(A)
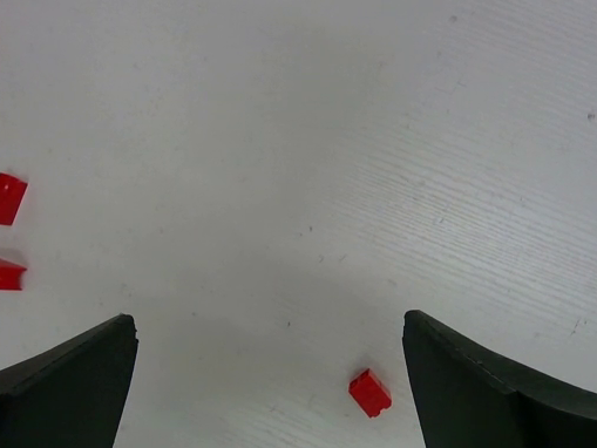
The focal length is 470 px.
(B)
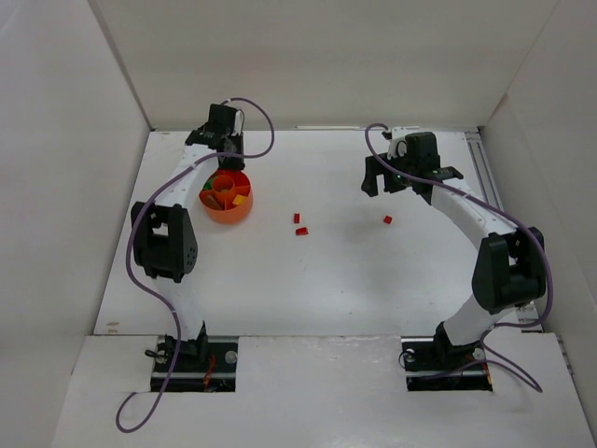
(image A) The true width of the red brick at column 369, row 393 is 2.4 cm.
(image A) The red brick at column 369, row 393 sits 26.1 cm from the camera.
